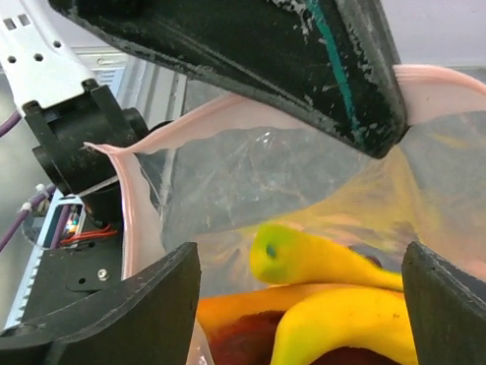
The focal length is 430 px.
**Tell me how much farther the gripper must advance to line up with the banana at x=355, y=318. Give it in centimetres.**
1.6cm

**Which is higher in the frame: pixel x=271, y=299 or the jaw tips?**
the jaw tips

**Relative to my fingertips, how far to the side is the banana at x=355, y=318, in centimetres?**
2.9cm right

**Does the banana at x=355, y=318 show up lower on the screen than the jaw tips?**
yes

